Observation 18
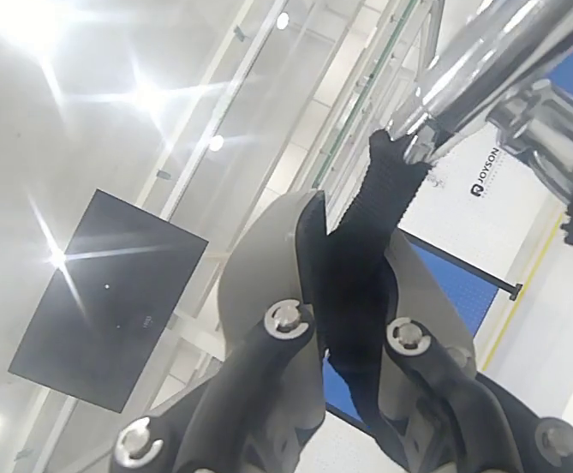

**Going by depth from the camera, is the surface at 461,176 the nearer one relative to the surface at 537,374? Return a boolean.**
False

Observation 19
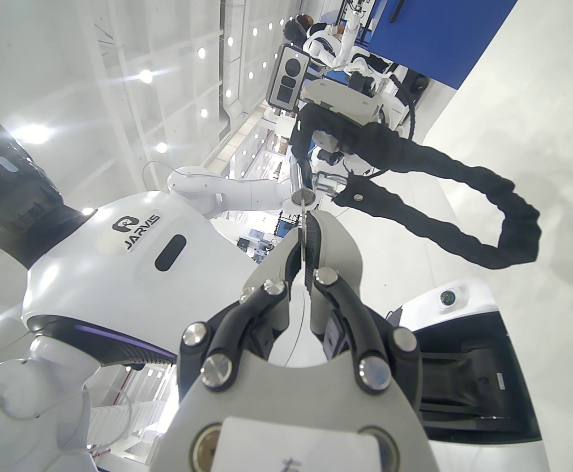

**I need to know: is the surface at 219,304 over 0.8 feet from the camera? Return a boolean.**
True

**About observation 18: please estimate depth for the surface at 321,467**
10.5 feet from the camera.

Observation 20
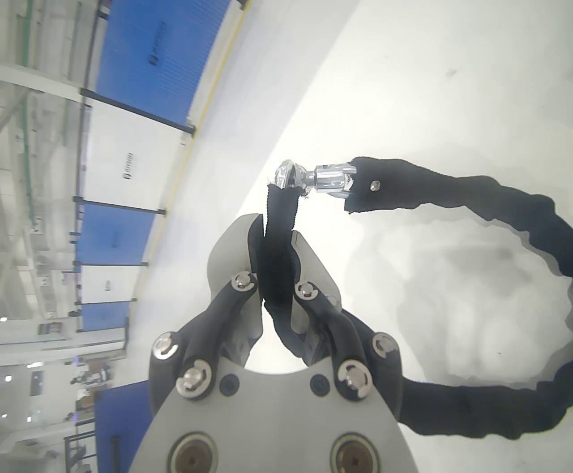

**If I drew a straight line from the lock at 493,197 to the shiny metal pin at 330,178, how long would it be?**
Approximately 0.4 feet.

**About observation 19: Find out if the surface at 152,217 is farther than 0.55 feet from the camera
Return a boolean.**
True

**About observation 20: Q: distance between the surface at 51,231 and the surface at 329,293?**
Approximately 18.7 feet.

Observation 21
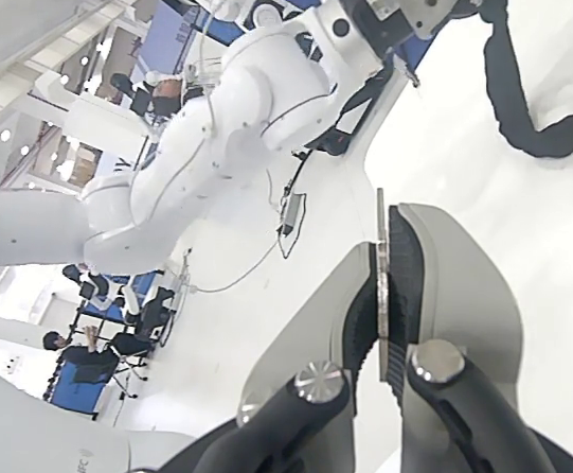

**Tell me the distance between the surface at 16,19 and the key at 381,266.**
22.9 feet

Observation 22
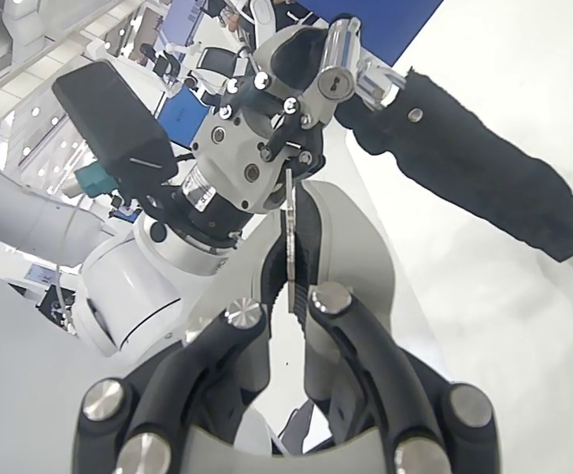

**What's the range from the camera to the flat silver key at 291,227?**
Depth: 0.4 feet.

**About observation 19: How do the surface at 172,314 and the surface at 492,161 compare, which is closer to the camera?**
That would be the surface at 172,314.

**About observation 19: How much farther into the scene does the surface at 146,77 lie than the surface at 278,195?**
8.0 feet behind.

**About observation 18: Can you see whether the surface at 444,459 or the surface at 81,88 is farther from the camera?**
The surface at 81,88 is more distant.

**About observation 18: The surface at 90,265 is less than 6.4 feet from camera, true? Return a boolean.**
False

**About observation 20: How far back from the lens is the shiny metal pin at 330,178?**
It's about 0.4 feet away.

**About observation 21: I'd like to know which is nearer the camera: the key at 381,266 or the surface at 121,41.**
The key at 381,266 is nearer.

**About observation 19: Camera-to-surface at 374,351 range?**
About 0.2 feet from the camera.

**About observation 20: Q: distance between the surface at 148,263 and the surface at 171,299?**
The distance is about 5.7 feet.

